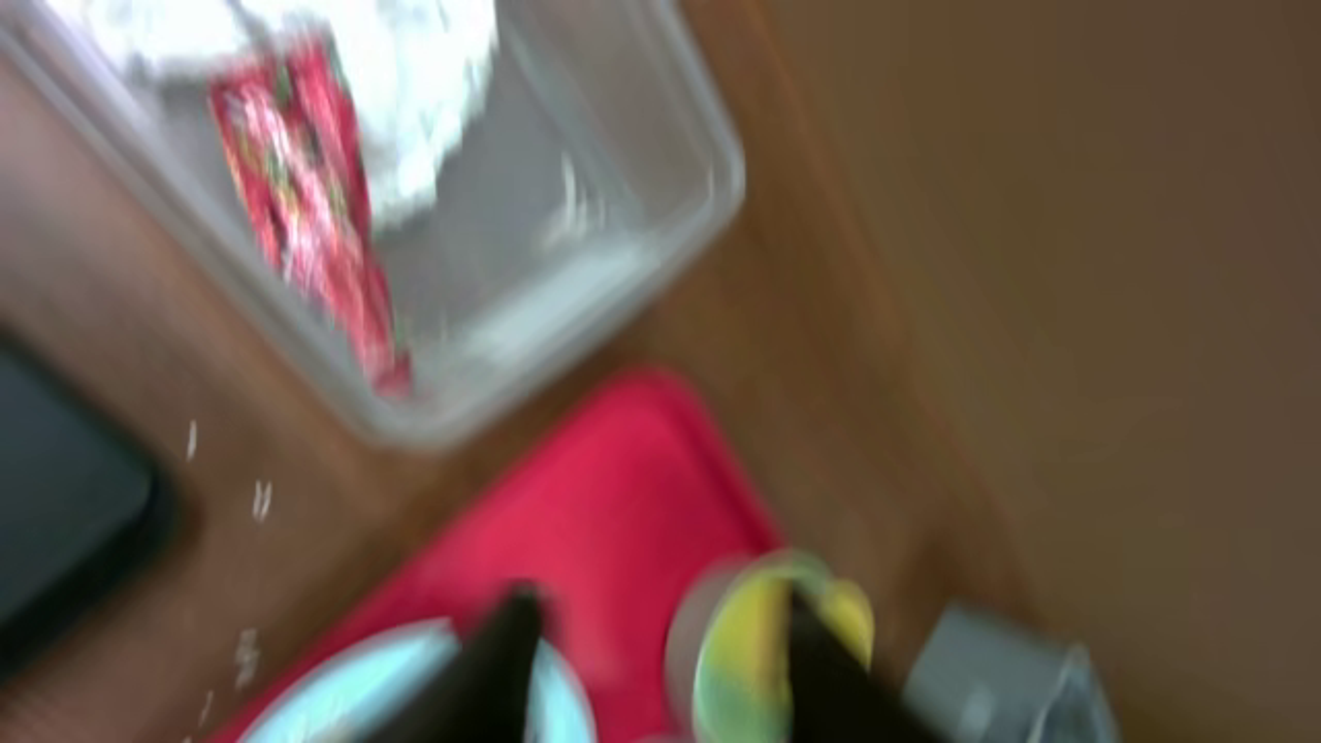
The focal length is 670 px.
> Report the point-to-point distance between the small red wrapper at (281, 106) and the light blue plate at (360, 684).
24.1 centimeters
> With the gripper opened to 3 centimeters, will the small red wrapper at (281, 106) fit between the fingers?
No
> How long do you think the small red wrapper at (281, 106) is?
12.4 centimeters
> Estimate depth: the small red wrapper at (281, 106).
25.6 centimeters
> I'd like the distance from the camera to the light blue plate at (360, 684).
28.9 centimeters
